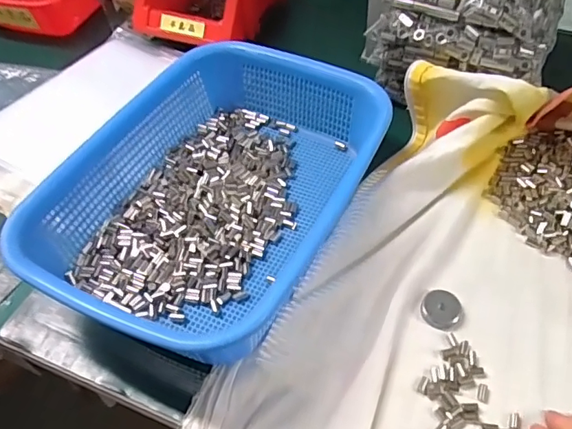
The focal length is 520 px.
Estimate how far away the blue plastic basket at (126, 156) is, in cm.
42.5
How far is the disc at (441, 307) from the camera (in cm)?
39.5
